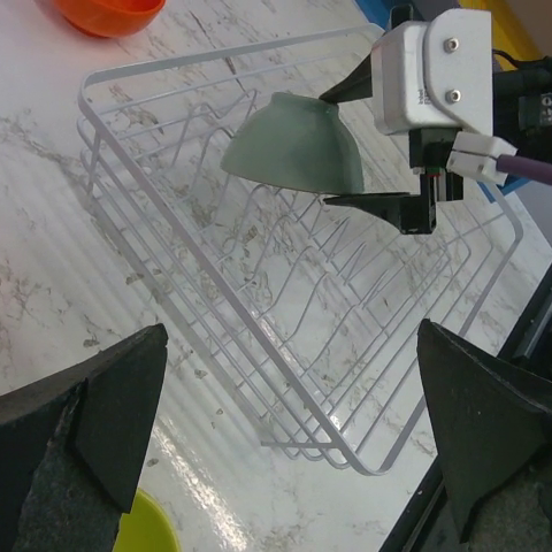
The approach depth from the fingertips to the orange bowl at x=98, y=17 is about 0.336 meters.
The forward offset of the rack at x=305, y=296 from the gripper's fingertips along the gripper's pointing direction is 0.194 meters.
To center on the orange bowl at x=98, y=17, the arm must translate left.
Relative to the end effector, the rack at x=305, y=296 falls on the right.
The distance from the fingertips to the lime green bowl at x=146, y=531 is 0.184 meters.
